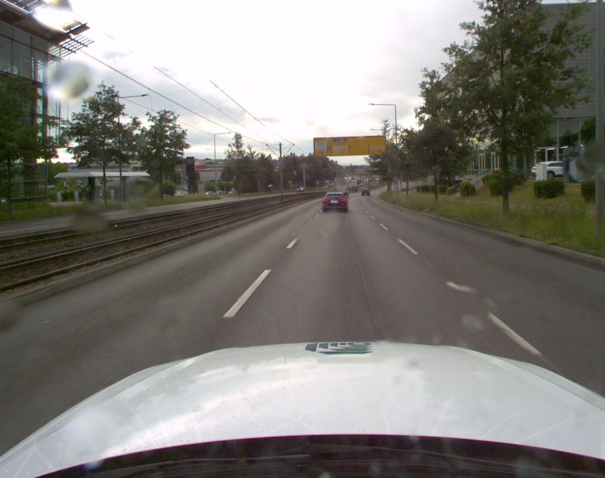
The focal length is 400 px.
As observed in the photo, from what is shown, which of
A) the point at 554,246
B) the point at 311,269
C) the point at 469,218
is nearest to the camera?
the point at 311,269

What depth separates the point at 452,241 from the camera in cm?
1159

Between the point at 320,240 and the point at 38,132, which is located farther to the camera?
the point at 38,132

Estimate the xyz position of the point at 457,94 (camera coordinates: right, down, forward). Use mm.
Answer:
(6095, -5572, 14870)

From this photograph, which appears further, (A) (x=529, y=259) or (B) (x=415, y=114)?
(B) (x=415, y=114)

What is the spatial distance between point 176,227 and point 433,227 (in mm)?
10791

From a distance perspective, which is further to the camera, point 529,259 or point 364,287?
point 529,259

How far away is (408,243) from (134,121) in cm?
3543

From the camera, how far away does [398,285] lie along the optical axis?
6.42 m

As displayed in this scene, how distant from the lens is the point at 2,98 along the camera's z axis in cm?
2704

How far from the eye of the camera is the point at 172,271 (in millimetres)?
8107

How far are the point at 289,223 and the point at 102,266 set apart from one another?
37.3 feet

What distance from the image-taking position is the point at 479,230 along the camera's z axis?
1424 cm

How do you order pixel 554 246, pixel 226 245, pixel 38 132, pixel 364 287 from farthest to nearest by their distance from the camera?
pixel 38 132
pixel 226 245
pixel 554 246
pixel 364 287

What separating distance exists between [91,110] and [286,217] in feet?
82.6

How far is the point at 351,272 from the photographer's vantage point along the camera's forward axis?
25.1ft

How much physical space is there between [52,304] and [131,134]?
121 ft

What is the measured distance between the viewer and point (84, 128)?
3640 cm

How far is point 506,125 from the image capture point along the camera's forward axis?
13.6 meters

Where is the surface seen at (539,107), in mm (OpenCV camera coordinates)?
(8446, -4581, 13276)

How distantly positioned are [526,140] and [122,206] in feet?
123

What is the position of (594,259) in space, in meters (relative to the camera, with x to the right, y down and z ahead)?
(5.92, 0.40, 7.84)

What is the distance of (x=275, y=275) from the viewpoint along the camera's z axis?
759 cm
